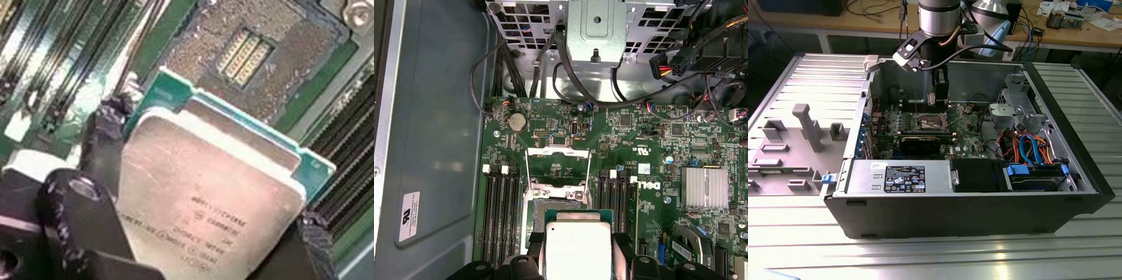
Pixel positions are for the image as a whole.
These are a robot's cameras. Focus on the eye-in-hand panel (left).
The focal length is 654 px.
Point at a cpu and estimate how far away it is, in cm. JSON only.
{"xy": [216, 193], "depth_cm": 14.4}
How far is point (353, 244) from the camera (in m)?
0.281
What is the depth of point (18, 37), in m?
0.231
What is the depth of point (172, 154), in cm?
13.9
